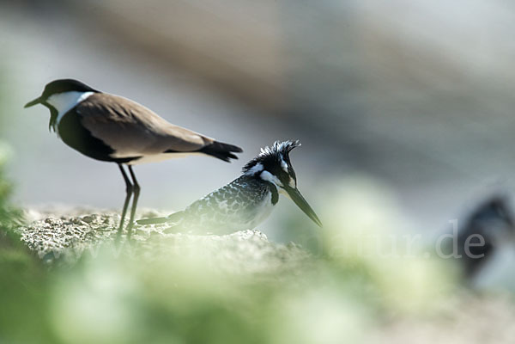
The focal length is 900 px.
Can u tell how long the spur-winged lapwing near (119, 132) is
Measure in inches. Tell me briefly. I'd guess 9.6 inches.
Please report the distance between the lens and the spur-winged lapwing near (119, 132). Measure in inches. Tell me briefly. Roughly 41.0 inches.
